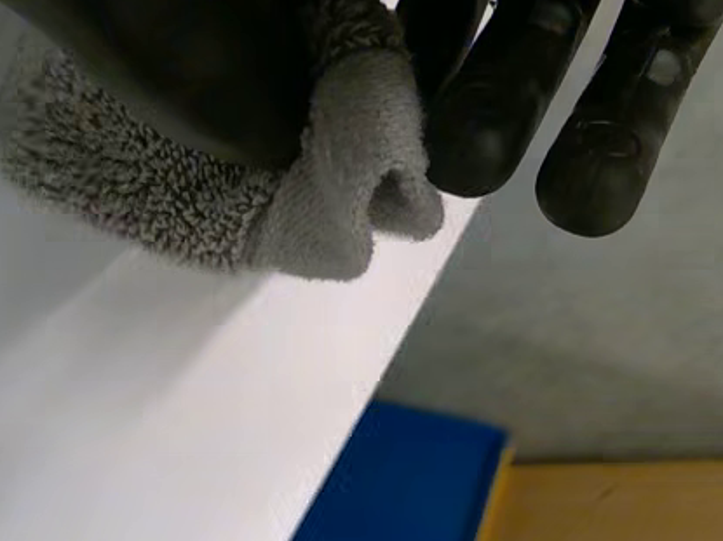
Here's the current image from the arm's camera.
what is distance between the blue container at (406, 512) and the point at (490, 465)
[inches] Round it. Just the number.
6
From the camera, how far is the blue container at (406, 512) (inches)? Round it. Just the number.
42
Could you estimate how far the point at (527, 501) is from the camera (inches)? Round it. Just the number.
41
What's the camera's distance to the point at (645, 526) (inches)? Round it. Just the number.
37
What is the distance between the camera and the point at (682, 293) (inches)? Round it. Just the number.
31
Less than 80 inches between the lens and the point at (452, 517)? Reply YES or NO.
YES
what is distance of the point at (629, 529) to the camera
[inches] Round it. Just the number.
37
